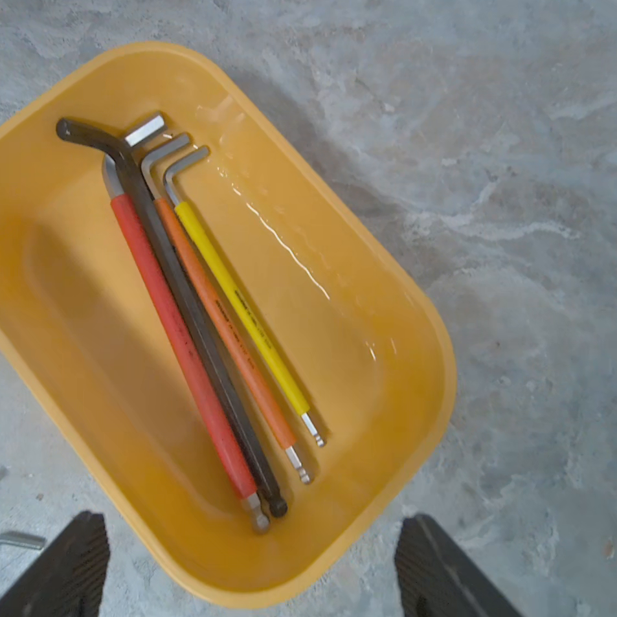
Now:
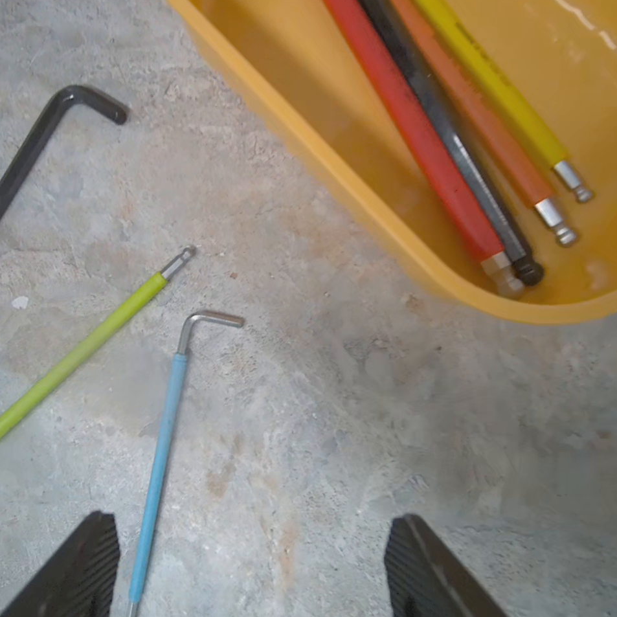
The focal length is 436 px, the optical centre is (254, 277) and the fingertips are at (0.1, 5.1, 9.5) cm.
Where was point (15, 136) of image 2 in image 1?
out of view
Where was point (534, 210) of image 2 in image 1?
[284, 452]
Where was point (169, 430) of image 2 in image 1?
out of view
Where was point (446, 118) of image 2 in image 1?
[219, 378]
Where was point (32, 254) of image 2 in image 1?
out of view
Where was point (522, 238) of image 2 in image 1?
[272, 480]
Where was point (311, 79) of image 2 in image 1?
[120, 319]
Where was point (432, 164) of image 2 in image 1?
[207, 414]
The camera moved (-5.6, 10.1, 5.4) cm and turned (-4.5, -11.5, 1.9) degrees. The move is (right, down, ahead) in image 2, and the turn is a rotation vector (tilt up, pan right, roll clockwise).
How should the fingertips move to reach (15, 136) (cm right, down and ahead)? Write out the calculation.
Same point in image 1: out of view, so can't triangulate
Depth by eye ≈ 25.6 cm
Right of the camera ≈ -14.0 cm
Down from the camera ≈ -7.7 cm
Offset = (right, down, depth) - fingertips = (-14.0, -7.7, 25.6) - (0.1, 5.1, 9.5) = (-14.1, -12.8, 16.1) cm
Between the fingers? no
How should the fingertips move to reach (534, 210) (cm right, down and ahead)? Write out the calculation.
Same point in image 1: (284, 452)
Lens distortion: small, but non-square pixels can throw off triangulation
Depth by eye ≈ 19.7 cm
Right of the camera ≈ 12.7 cm
Down from the camera ≈ -2.8 cm
Offset = (right, down, depth) - fingertips = (12.7, -2.8, 19.7) - (0.1, 5.1, 9.5) = (12.6, -7.9, 10.2) cm
Between the fingers? no
